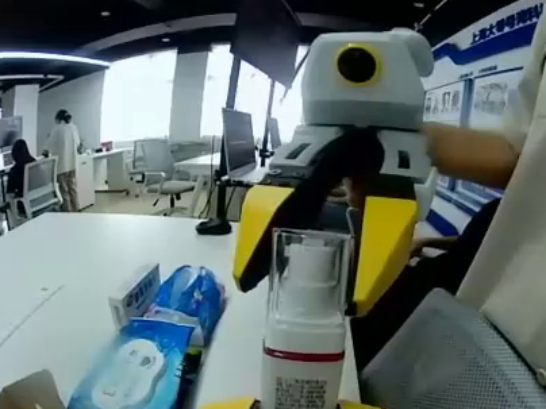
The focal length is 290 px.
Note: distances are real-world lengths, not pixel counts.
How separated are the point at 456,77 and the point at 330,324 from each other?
2.906 meters

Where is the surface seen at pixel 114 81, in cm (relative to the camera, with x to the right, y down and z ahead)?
(-287.7, -241.2, 430.7)

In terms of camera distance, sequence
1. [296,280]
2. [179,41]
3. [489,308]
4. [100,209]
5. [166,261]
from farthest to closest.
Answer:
[179,41]
[100,209]
[166,261]
[489,308]
[296,280]

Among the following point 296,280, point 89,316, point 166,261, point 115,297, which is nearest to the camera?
point 296,280

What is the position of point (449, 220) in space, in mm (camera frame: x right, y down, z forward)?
(1486, 70, 2096)

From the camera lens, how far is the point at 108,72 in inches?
168.38

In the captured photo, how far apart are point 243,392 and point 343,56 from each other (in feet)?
1.111

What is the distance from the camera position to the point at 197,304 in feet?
1.220

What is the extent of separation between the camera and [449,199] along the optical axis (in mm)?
2144

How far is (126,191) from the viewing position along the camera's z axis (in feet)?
13.844

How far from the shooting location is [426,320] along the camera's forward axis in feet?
0.891

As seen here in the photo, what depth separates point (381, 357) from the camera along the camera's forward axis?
11.94 inches

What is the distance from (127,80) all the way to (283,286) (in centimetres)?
549.7

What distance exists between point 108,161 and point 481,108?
4.880 m

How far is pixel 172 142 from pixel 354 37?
472.6 cm

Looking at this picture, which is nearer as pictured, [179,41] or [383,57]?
[383,57]

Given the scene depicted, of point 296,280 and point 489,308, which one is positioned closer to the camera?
point 296,280

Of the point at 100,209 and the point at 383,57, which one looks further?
the point at 100,209

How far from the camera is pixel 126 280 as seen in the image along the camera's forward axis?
0.390 m

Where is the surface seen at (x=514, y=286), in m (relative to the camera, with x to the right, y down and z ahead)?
(0.228, 0.064, 0.190)

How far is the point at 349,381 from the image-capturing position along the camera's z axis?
296 mm

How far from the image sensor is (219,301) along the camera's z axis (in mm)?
423

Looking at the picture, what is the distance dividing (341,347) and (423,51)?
18.4cm
